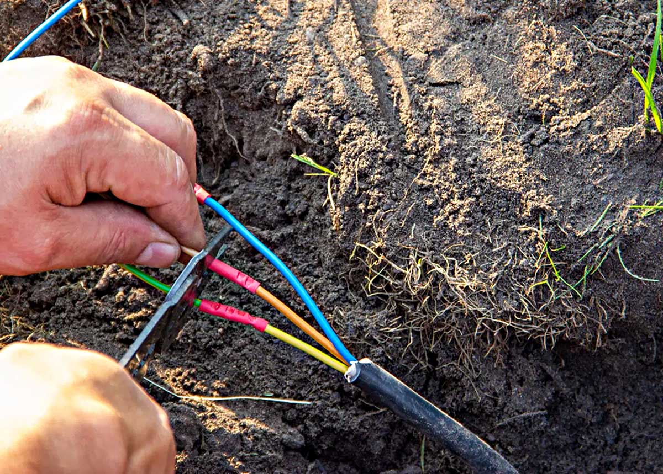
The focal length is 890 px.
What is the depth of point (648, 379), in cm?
35.2
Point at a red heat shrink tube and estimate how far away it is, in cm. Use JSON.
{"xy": [232, 314], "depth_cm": 31.7}
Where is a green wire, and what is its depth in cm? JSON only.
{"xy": [152, 281], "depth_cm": 32.5}
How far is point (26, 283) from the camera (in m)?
0.351
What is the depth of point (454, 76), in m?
0.347
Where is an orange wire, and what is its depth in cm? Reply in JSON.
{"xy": [287, 314], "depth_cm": 31.7}
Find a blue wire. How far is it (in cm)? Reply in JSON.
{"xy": [285, 273], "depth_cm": 32.2}
